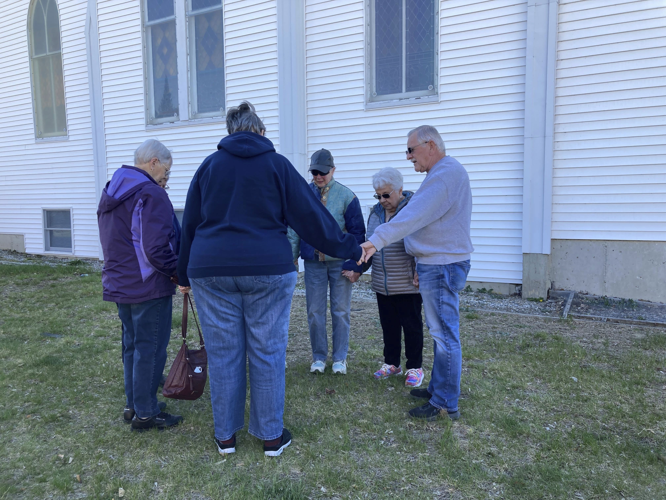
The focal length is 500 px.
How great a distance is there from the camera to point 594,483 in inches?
106

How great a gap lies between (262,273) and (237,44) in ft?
25.5

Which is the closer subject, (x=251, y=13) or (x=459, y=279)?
(x=459, y=279)

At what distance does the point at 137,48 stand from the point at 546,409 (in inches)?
413

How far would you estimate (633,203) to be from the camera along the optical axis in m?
6.57

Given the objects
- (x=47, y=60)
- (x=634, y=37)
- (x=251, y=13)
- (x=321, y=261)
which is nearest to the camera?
(x=321, y=261)

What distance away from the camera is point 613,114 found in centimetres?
655

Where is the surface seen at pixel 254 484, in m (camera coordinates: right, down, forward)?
(-0.43, 1.28, 2.72)

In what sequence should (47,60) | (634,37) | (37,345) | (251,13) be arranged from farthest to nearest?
(47,60) > (251,13) > (634,37) > (37,345)

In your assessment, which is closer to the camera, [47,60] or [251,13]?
[251,13]

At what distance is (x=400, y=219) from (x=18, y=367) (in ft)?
12.6

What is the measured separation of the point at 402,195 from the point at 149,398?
94.4 inches

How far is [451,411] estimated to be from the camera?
3479 millimetres

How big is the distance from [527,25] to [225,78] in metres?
5.51

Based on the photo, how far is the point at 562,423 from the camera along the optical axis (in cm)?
340

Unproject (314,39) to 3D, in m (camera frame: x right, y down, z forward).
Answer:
(-0.31, -3.59, 8.51)

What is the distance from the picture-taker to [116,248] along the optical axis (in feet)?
10.6

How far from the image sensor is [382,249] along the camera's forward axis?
13.2ft

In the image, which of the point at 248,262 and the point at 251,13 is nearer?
the point at 248,262

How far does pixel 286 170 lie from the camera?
285cm

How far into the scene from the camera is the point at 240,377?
9.91 feet

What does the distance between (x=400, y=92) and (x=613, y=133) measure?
3.15 metres

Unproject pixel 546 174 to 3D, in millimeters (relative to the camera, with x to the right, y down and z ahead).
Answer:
(2941, -1044, 6848)
